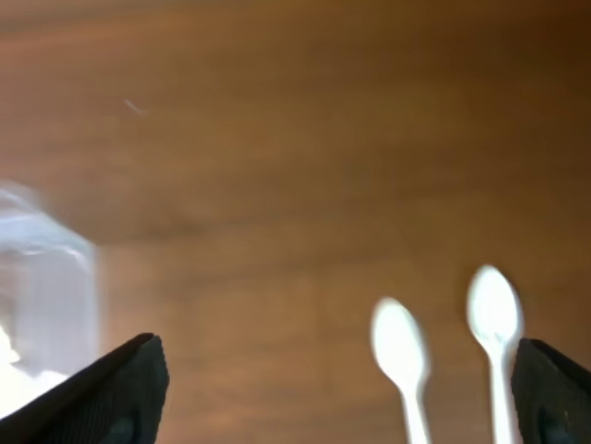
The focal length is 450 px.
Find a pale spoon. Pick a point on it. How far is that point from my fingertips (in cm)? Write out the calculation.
Where the fingertips would meet: pixel (337, 357), depth ≈ 9.5 cm
Pale spoon: pixel (395, 338), depth ≈ 34.7 cm
Ahead = object depth − fingertip depth = 34.7 − 9.5 = 25.2 cm
Right of the fingertips ≈ 4.5 cm
Down from the fingertips ≈ 7.8 cm
Total distance = √(ahead² + right² + down²) = √(25.2² + 4.5² + 7.8²) = 26.8 cm
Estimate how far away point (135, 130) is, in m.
0.397
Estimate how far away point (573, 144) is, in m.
0.408
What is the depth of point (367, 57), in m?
0.431
